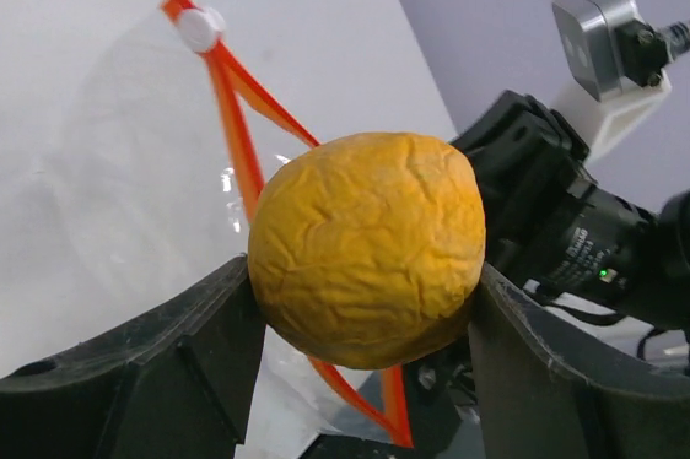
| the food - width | 5.3 centimetres |
